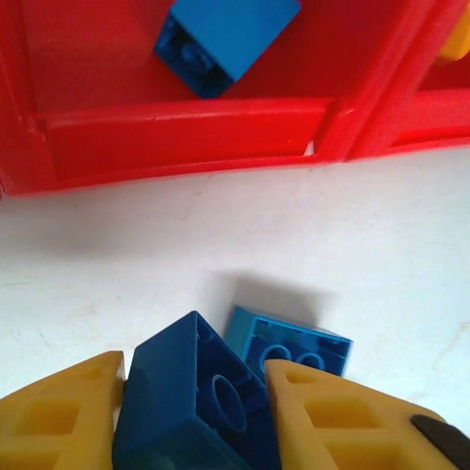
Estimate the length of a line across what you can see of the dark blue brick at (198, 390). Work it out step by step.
True size ≈ 2.7 cm
Edge pixels: (124, 390), (265, 390)
Size in the image = 265 - 124 = 141 px
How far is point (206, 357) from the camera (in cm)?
8.6
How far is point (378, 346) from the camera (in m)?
0.19
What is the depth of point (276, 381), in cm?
7.6
